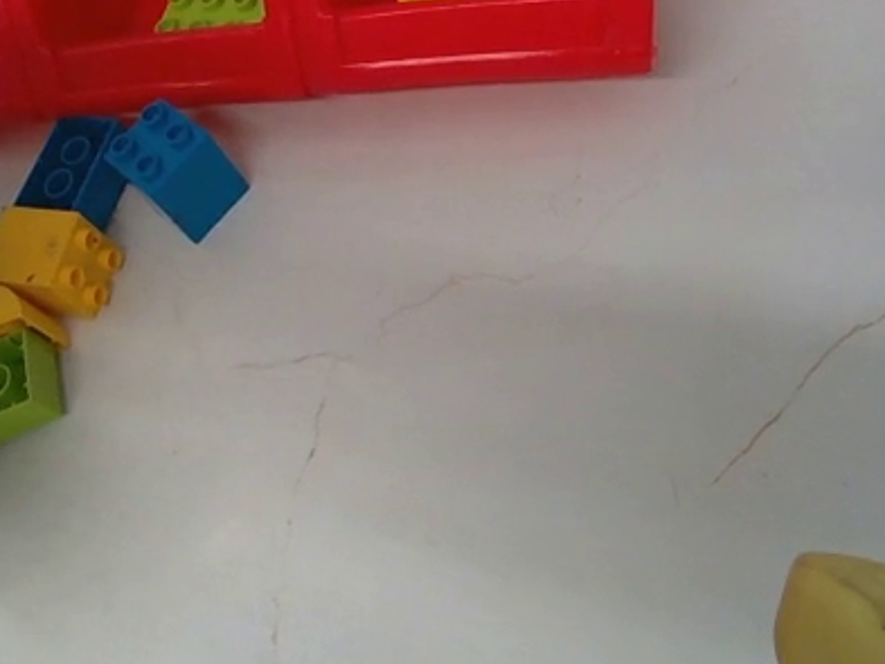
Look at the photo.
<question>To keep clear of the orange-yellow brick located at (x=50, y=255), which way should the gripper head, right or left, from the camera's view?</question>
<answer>Right.</answer>
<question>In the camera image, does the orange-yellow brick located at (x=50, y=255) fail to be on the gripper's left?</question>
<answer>No.</answer>
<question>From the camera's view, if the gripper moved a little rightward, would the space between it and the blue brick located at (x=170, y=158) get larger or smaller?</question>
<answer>Larger.</answer>
